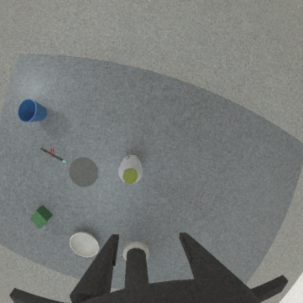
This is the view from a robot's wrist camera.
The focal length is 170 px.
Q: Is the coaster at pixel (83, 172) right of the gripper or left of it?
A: left
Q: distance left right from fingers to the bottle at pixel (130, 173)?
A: left 0.7 in
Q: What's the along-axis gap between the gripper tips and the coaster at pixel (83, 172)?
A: 15.1 in
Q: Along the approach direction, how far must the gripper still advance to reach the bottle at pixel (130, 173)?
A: 9.1 in
